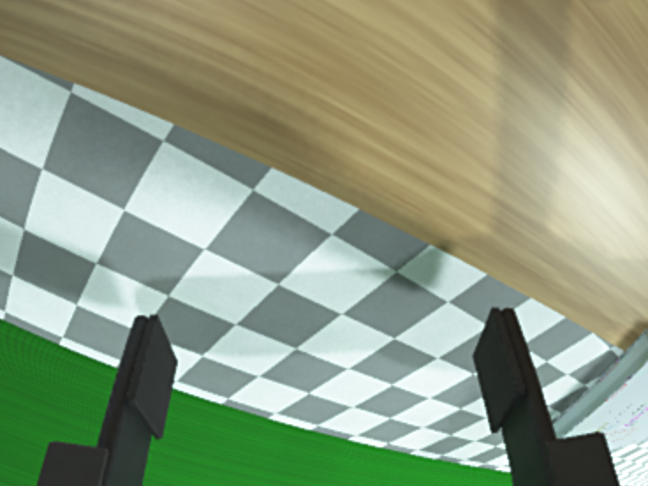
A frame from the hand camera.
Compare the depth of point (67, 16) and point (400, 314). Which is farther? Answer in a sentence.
That's point (400, 314).
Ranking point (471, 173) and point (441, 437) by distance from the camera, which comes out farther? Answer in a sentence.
The farther one is point (441, 437).
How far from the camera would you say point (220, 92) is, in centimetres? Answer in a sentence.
I'd estimate 8.2 cm.
